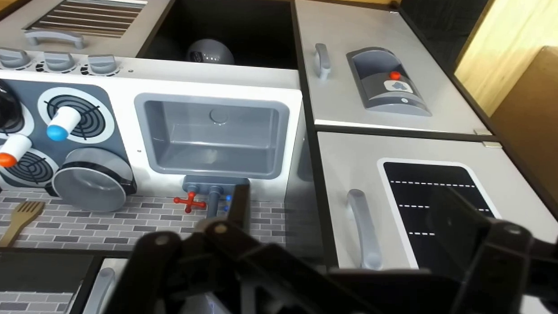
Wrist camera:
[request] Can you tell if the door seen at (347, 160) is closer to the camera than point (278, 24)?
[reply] yes
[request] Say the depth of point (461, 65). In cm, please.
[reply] about 70.8 centimeters
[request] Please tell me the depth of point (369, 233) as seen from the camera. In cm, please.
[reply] about 32.7 centimeters
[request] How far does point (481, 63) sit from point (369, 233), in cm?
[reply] about 57.8 centimeters
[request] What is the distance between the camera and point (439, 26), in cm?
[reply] about 135.1 centimeters
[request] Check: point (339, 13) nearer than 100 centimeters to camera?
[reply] yes
